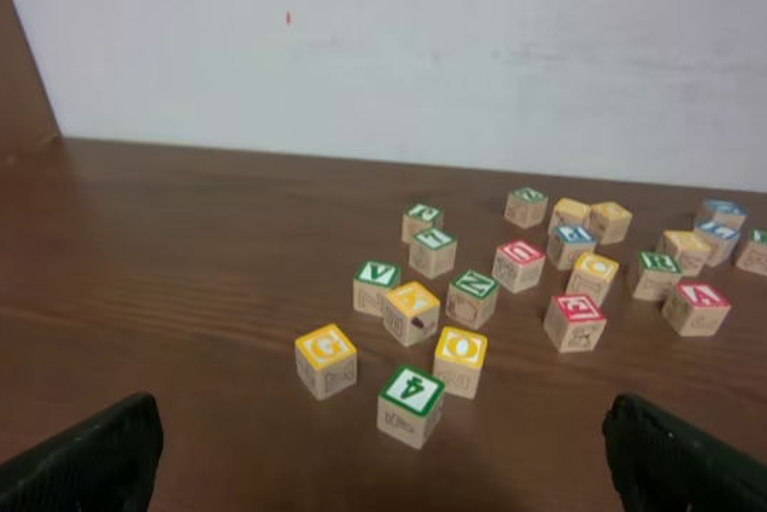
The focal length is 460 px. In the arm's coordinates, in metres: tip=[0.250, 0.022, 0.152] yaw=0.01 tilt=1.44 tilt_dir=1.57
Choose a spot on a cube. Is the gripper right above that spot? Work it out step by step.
Cube: pixel (696, 306)
Where the gripper would land: below the image
Error right in the image: about 0.240 m
Error up in the image: about 0.201 m
Image right, in the arm's axes = (cos(yaw), sin(yaw)) = (cos(0.01), sin(0.01)) = (1.000, 0.010)
Image up, in the arm's axes = (-sin(yaw), cos(yaw)) = (-0.010, 1.000)
Move = error right * image right + error up * image up = 0.240 * (1.000, 0.010) + 0.201 * (-0.010, 1.000) = (0.238, 0.203) m
Target = tip + move = (0.250, 0.022) + (0.238, 0.203) = (0.488, 0.225) m
Length of the move = sqrt(0.238^2 + 0.203^2) = 0.313 m
Lined up (within 0.02 m)? 0.313 >= 0.02, so no
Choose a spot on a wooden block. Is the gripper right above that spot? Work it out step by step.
Wooden block: pixel (456, 360)
Where the gripper would land: below the image
Error right in the image: about 0.054 m
Error up in the image: about 0.143 m
Image right, in the arm's axes = (cos(yaw), sin(yaw)) = (cos(0.01), sin(0.01)) = (1.000, 0.010)
Image up, in the arm's axes = (-sin(yaw), cos(yaw)) = (-0.010, 1.000)
Move = error right * image right + error up * image up = 0.054 * (1.000, 0.010) + 0.143 * (-0.010, 1.000) = (0.053, 0.144) m
Target = tip + move = (0.250, 0.022) + (0.053, 0.144) = (0.303, 0.166) m
Length of the move = sqrt(0.053^2 + 0.144^2) = 0.153 m
Lined up (within 0.02 m)? 0.153 >= 0.02, so no
